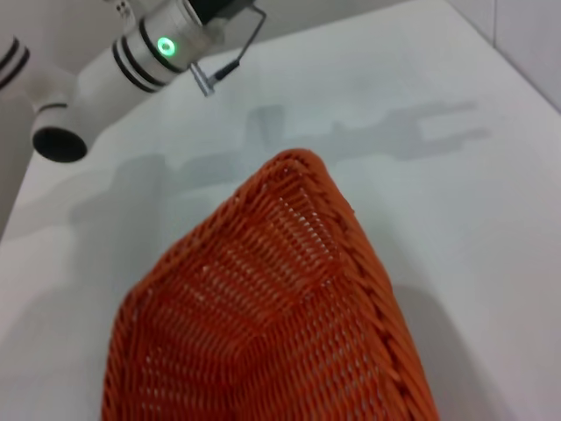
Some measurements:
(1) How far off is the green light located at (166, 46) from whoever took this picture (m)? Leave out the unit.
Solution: 0.451
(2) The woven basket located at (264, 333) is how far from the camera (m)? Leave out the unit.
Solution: 0.458
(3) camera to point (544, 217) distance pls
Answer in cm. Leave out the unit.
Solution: 45.2
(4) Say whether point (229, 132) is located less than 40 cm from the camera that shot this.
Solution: no
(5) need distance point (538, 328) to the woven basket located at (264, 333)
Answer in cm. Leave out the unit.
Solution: 21.4
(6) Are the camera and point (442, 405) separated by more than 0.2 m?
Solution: yes
